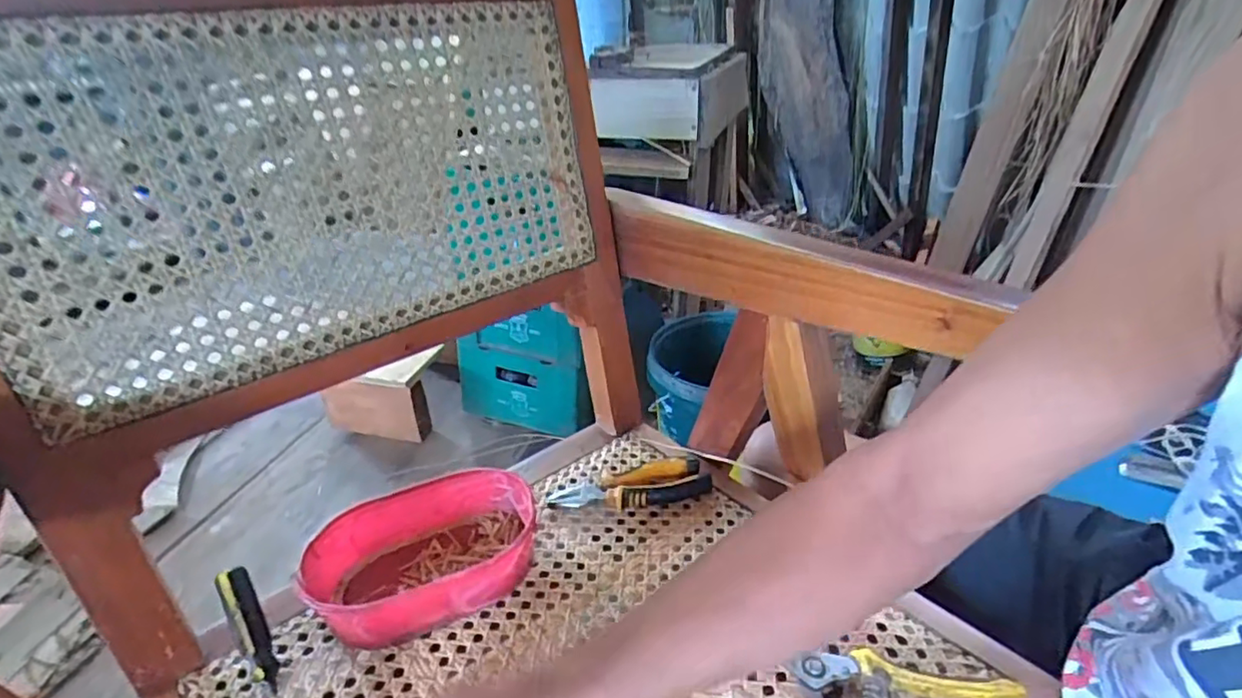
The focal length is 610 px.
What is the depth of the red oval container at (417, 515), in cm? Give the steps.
Opposite edges: (299, 595), (535, 501)
True size parallel to the image plane ≈ 22.3 cm
Apparent size = sqrt((535 - 299)^2 + (595 - 501)^2) = 254 px
Distance = focal length * true size / apparent size = 610 * 22.3 / 254 = 53.6 cm
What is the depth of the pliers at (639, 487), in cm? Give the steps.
Opposite edges: (546, 506), (700, 467)
True size parallel to the image plane ≈ 16.3 cm
Apparent size = sqrt((700 - 546)^2 + (506 - 467)^2) = 159 px
Distance = focal length * true size / apparent size = 610 * 16.3 / 159 = 62.5 cm
